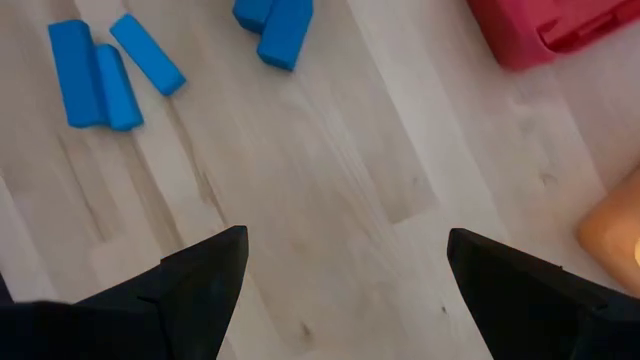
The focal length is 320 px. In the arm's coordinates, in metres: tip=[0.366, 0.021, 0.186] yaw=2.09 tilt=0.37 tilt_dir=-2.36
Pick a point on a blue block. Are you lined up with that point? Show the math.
Blue block: at (138, 44)
Spot straight below the gripper: (354, 201)
Error right in the picture ≈ -0.195 m
Error up in the picture ≈ 0.143 m
Picture right, in the arm's axes = (cos(yaw), sin(yaw)) = (cos(2.09), sin(2.09)) = (-0.496, 0.868)
Picture up, in the arm's axes = (-sin(yaw), cos(yaw)) = (-0.868, -0.496)
Move = error right × picture right + error up × picture up = -0.195 × (-0.496, 0.868) + 0.143 × (-0.868, -0.496) = (-0.027, -0.240) m
Target = tip + move = (0.366, 0.021) + (-0.027, -0.240) = (0.339, -0.219) m
Distance to move = √((-0.027)² + (-0.240)²) = 0.242 m
Lined up (within 0.02 m)? 0.242 ≥ 0.02, so no
